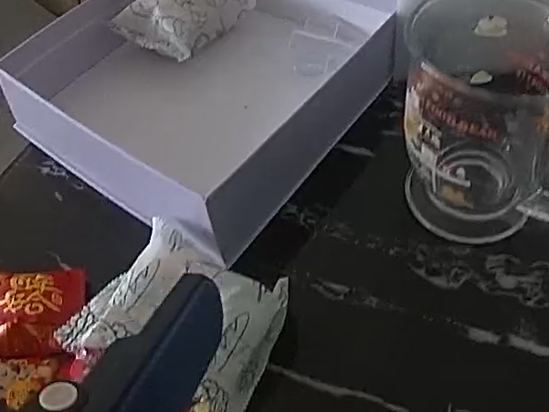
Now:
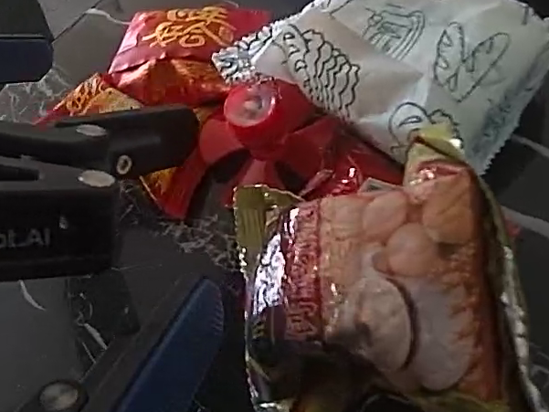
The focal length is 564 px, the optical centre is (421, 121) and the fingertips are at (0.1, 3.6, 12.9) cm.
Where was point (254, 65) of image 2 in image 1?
[83, 343]
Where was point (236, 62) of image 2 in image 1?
[70, 337]
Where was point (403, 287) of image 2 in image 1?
out of view
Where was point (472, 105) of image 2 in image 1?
[229, 370]
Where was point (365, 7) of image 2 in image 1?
[149, 303]
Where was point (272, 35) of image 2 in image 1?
[92, 322]
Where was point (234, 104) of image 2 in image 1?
[77, 371]
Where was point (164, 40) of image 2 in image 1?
[14, 307]
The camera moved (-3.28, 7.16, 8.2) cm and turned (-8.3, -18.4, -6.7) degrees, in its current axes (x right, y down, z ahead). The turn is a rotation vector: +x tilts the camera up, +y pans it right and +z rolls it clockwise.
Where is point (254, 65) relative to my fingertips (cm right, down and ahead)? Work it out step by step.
In image 1: (83, 343)
Lens distortion: too large to triangulate
Estimated depth ~ 17.9 cm
Right of the camera ~ -5.5 cm
Down from the camera ~ -1.8 cm
From the fingertips = (right, down, depth) - fingertips = (-5.5, -1.8, 17.9) - (0.1, 3.6, 12.9) = (-5.6, -5.4, 5.0) cm
Between the fingers? no
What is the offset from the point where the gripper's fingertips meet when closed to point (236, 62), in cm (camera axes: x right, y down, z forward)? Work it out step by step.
In image 1: (70, 337)
Lens distortion: too large to triangulate
Estimated depth ~ 18.8 cm
Right of the camera ~ -6.5 cm
Down from the camera ~ -2.0 cm
From the fingertips = (right, down, depth) - fingertips = (-6.5, -2.0, 18.8) - (0.1, 3.6, 12.9) = (-6.6, -5.6, 5.9) cm
Between the fingers? no
